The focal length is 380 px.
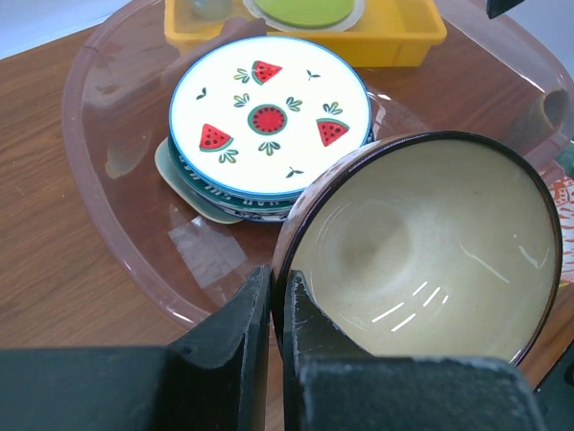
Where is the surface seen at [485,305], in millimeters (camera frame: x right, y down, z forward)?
(96, 44, 176)

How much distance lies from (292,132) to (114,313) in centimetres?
24.9

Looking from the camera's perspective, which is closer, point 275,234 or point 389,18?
point 275,234

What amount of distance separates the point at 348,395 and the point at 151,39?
1.278ft

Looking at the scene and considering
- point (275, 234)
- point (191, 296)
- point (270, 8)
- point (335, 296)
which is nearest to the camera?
point (335, 296)

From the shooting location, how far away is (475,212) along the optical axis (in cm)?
17.3

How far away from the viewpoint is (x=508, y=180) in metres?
0.155

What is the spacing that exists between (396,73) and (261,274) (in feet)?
1.620

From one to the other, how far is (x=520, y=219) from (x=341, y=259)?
84 millimetres

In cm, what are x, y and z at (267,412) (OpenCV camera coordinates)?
(-1.8, 17.6, 33.1)

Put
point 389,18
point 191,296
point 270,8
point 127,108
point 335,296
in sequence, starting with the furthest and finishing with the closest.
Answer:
point 389,18, point 270,8, point 191,296, point 127,108, point 335,296

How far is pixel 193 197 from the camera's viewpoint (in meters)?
0.386

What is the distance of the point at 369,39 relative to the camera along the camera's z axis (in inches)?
19.06

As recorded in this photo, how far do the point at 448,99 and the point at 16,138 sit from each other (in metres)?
0.558

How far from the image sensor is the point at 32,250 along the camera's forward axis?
0.385m

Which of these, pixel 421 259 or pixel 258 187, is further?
pixel 258 187

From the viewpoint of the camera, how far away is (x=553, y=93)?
341 mm

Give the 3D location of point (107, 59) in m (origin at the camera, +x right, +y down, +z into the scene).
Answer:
(-0.148, -0.129, 0.312)

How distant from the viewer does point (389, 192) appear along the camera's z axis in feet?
0.589

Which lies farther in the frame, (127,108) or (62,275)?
(62,275)

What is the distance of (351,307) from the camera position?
0.185 metres

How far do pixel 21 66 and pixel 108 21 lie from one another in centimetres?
27.5

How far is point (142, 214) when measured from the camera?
411 millimetres
